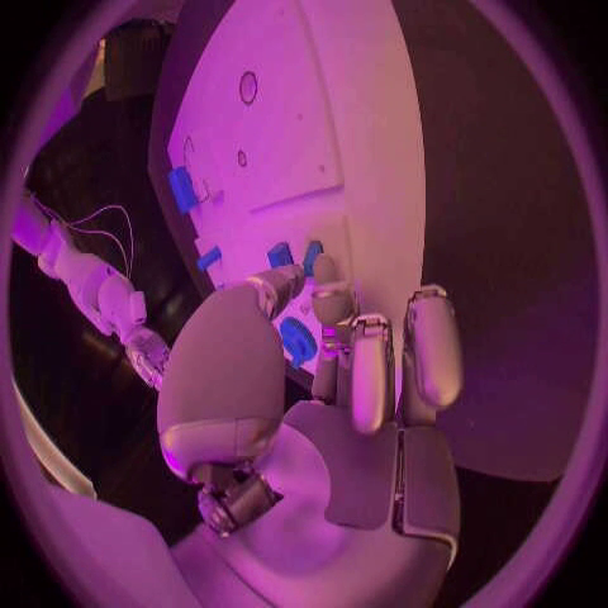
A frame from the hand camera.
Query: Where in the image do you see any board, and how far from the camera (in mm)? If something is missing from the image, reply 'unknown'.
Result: (317, 114), 81mm
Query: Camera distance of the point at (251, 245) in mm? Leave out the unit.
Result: 197
